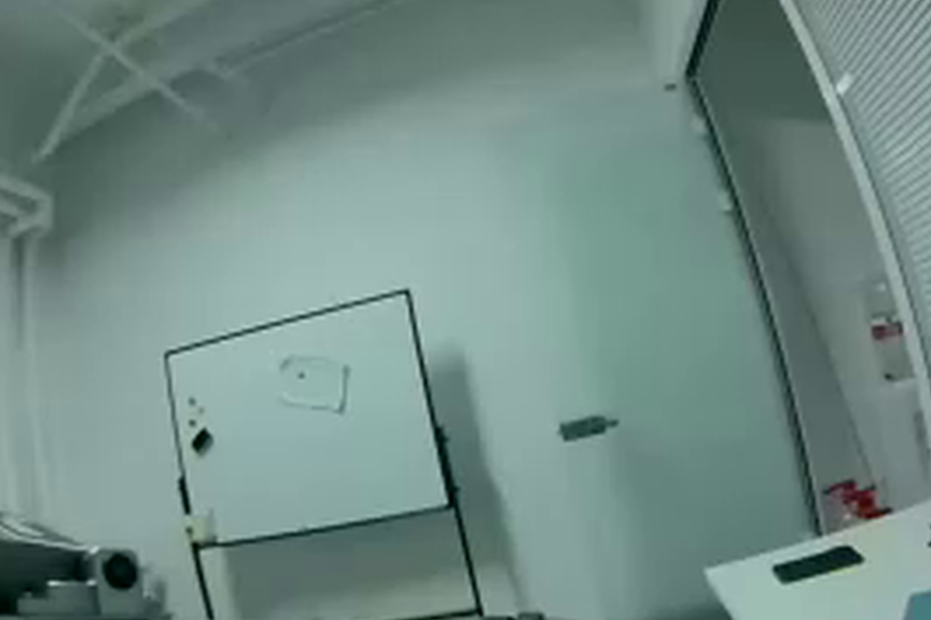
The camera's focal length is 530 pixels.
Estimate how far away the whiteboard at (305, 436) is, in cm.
216.1
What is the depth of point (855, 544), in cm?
82.4
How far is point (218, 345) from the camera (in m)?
2.087
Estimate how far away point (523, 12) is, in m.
2.453
